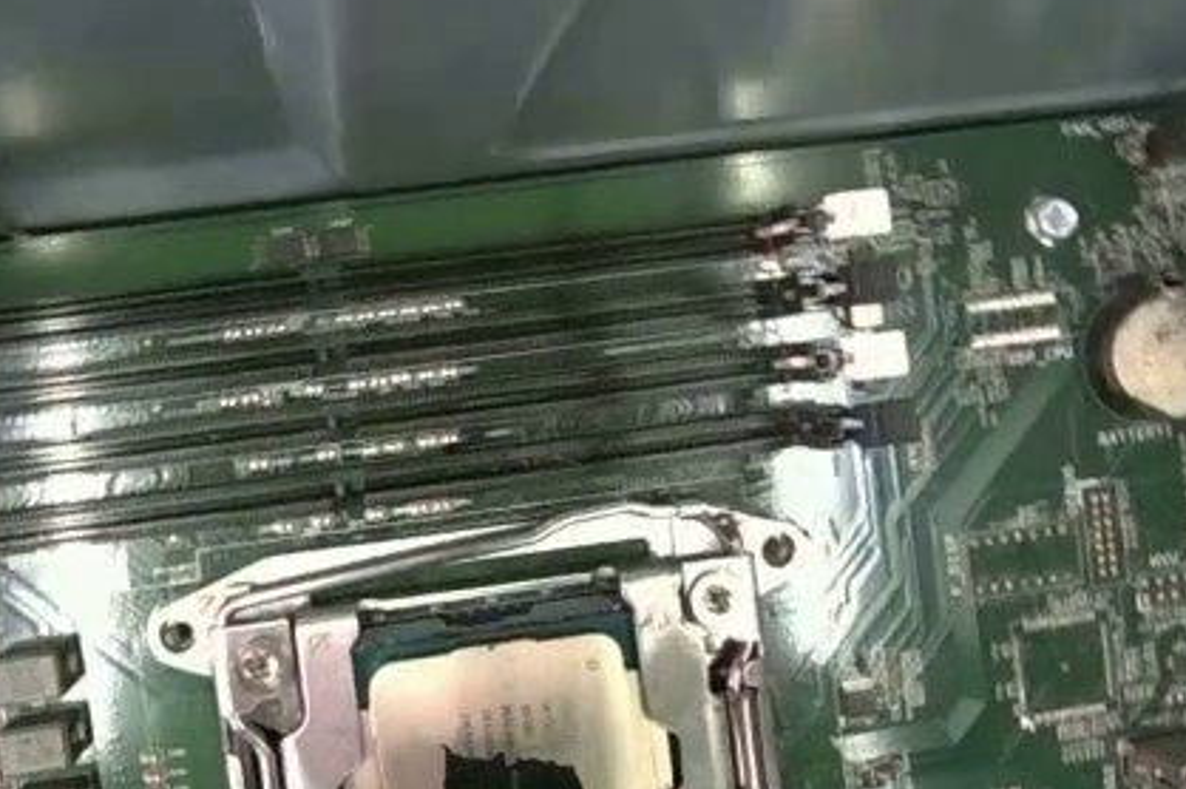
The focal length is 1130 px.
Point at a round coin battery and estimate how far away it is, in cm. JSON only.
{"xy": [1161, 350], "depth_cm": 17.8}
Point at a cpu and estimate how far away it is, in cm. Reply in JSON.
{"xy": [489, 725], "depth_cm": 16.8}
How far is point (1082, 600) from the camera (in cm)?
18.3
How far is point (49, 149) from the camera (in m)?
0.14
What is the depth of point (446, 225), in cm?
17.5
